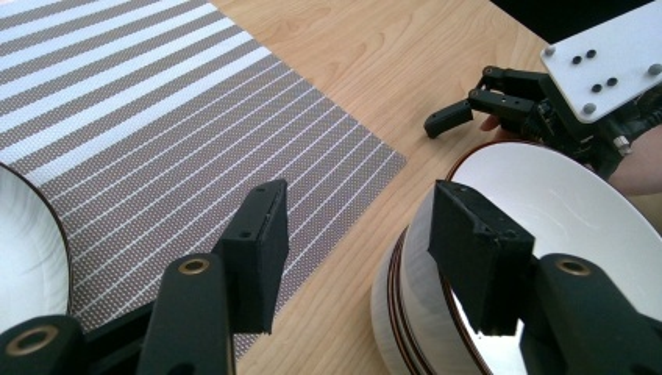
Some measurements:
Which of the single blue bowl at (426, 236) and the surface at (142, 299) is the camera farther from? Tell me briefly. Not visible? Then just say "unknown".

unknown

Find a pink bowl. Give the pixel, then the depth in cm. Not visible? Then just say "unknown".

unknown

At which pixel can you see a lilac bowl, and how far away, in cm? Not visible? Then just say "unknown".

unknown

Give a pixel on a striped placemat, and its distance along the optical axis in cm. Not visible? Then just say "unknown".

(156, 117), 23.8 cm

